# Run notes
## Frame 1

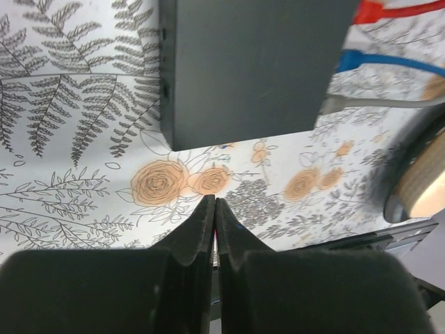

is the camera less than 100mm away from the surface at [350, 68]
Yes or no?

no

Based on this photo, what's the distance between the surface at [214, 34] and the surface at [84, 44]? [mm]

58mm

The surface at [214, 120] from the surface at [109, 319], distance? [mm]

121mm

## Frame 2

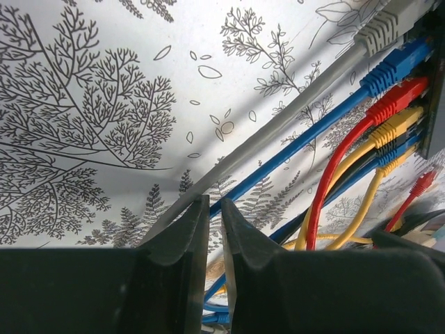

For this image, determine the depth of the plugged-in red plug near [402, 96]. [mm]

152mm

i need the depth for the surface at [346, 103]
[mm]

140mm

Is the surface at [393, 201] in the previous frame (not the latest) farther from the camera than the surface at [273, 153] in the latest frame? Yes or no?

yes

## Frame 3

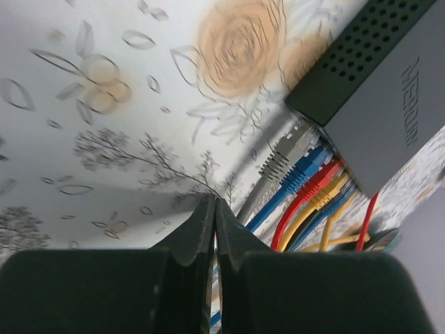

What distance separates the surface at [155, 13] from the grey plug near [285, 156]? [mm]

94mm

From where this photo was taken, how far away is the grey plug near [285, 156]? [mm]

145mm

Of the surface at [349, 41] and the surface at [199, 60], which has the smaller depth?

the surface at [199, 60]

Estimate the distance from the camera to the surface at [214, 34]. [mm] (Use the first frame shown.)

115mm

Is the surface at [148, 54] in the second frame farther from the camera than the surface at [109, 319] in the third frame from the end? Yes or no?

yes

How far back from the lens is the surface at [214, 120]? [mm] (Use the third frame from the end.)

142mm

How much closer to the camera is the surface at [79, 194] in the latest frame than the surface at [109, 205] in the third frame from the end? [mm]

77mm

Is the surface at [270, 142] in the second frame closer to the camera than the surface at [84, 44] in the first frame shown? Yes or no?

no

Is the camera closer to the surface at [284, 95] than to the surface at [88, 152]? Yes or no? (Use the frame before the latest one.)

no

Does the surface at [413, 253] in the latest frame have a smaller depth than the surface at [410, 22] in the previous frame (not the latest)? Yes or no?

no

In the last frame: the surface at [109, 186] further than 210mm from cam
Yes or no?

no

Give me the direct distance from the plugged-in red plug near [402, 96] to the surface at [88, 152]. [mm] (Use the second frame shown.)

166mm

